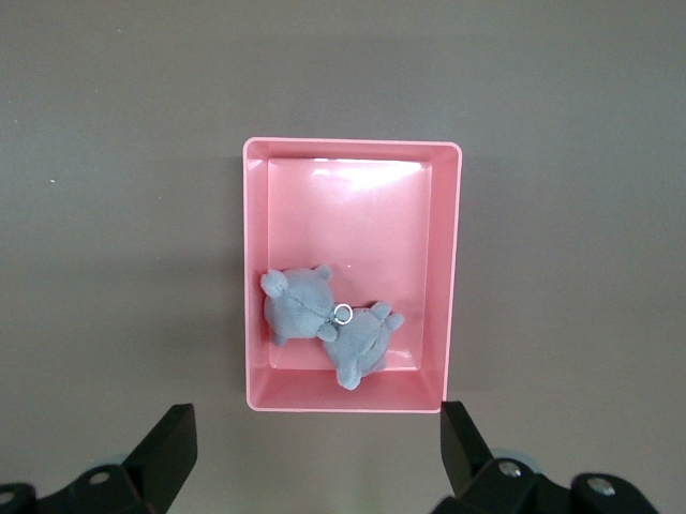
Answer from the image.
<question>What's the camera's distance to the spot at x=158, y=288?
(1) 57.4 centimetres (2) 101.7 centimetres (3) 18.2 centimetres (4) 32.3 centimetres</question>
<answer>(1)</answer>
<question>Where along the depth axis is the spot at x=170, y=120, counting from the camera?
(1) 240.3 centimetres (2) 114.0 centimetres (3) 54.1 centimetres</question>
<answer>(3)</answer>
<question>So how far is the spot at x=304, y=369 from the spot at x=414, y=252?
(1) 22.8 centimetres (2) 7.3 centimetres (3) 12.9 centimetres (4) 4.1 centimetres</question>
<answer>(1)</answer>
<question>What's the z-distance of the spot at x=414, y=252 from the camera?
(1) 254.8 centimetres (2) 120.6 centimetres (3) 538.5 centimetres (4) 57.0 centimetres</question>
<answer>(4)</answer>
